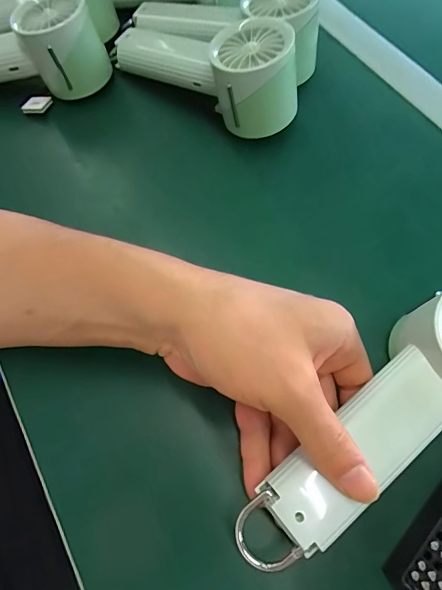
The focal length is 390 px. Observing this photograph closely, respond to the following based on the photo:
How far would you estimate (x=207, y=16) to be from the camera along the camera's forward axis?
35.6cm

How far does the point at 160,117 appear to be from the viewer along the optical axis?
1.129 ft

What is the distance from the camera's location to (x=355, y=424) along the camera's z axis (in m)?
0.20

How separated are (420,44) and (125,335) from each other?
1.56 meters

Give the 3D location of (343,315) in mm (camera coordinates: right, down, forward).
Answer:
(62, 10, 197)

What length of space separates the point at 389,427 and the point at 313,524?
0.06m

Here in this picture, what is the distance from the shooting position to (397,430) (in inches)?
7.78

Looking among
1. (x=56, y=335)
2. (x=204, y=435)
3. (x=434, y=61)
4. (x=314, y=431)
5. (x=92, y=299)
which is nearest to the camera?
(x=314, y=431)

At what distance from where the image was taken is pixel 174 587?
22.1 cm

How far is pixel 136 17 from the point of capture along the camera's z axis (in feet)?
1.19

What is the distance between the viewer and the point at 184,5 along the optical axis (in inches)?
14.36

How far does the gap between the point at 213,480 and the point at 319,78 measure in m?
0.34

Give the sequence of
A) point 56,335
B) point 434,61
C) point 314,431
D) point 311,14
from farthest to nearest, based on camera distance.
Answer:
point 434,61
point 311,14
point 56,335
point 314,431

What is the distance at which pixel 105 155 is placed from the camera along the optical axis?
13.89 inches

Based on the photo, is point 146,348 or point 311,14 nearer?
point 146,348

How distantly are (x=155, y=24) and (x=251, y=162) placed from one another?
16.3 centimetres

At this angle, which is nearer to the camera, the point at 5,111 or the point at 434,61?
the point at 5,111

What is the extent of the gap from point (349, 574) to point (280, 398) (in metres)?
0.14

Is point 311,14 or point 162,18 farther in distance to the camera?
point 162,18

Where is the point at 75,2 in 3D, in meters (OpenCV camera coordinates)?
(-0.114, -0.230, 0.305)

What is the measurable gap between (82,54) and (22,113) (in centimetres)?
7.9

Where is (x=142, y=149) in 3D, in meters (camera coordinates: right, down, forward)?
(-0.069, -0.128, 0.342)

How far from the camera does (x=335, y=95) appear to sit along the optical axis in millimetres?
355
